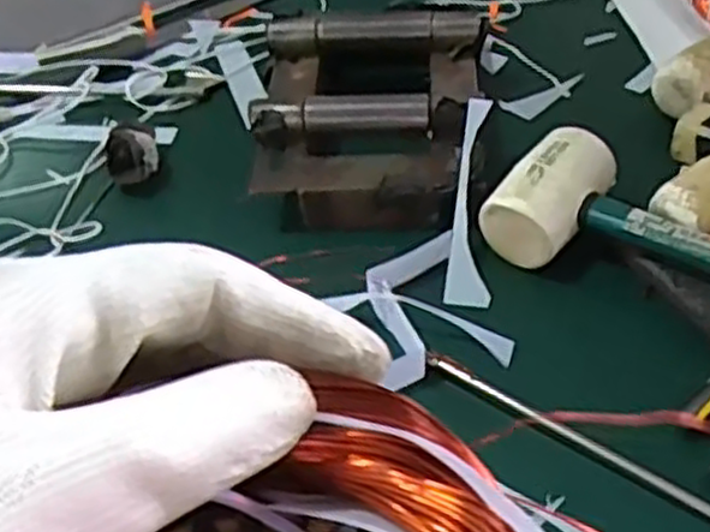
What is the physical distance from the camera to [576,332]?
45.4 cm

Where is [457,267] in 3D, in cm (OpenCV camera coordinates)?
(5.5, 0.1, 47.7)

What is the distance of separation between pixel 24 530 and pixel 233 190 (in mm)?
414

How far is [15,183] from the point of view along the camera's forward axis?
0.582m

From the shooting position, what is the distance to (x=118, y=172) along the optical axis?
1.840 ft

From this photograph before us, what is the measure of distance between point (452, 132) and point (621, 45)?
204 millimetres

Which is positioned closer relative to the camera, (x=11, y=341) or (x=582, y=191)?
(x=11, y=341)

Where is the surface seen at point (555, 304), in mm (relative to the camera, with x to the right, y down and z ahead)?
(107, 21, 469)

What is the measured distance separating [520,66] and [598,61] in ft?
0.185

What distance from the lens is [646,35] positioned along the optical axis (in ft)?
2.110

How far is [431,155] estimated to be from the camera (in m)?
0.519

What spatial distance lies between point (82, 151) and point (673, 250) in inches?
15.03

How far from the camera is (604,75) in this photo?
613 millimetres

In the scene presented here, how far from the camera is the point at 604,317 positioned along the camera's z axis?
0.458 meters

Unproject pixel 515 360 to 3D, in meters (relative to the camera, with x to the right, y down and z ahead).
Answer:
(0.081, 0.048, 0.442)

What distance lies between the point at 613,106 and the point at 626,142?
0.033m

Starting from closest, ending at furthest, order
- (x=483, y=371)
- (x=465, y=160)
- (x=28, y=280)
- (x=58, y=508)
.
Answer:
1. (x=58, y=508)
2. (x=28, y=280)
3. (x=483, y=371)
4. (x=465, y=160)

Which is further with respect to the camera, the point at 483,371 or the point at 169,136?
the point at 169,136

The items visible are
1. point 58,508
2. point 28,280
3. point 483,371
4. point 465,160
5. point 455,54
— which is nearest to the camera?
point 58,508

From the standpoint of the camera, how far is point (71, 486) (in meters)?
0.151

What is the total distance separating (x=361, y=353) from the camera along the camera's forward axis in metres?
0.198

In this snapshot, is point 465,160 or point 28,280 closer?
point 28,280

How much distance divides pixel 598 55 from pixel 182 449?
0.549 meters
